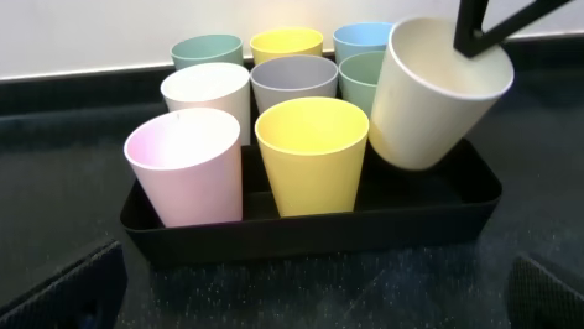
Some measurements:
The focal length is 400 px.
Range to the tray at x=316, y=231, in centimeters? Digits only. 27.7
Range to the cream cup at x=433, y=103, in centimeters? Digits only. 23.2
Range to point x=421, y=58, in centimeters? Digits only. 26.8
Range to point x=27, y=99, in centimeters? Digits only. 48.4
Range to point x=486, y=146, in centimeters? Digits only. 38.6
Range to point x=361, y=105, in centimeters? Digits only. 34.2
